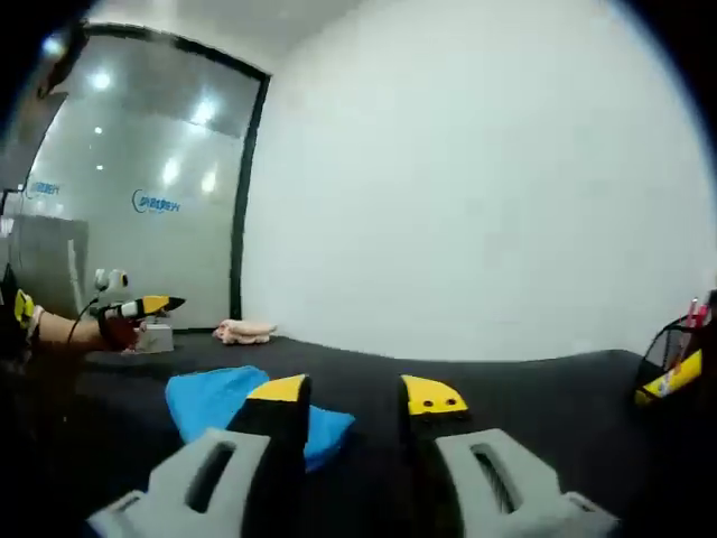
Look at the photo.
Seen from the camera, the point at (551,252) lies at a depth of 372 mm.
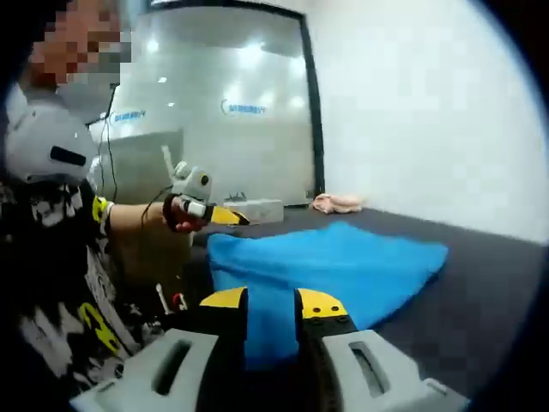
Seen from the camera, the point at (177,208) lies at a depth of 343 mm.
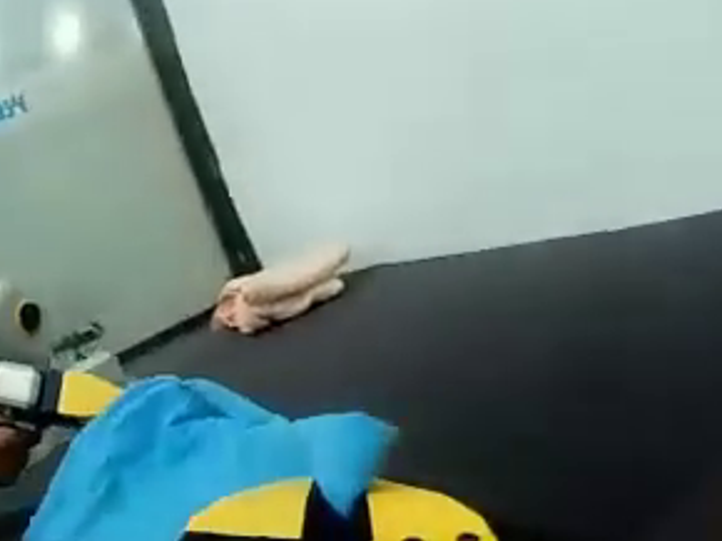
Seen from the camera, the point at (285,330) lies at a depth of 680 mm.
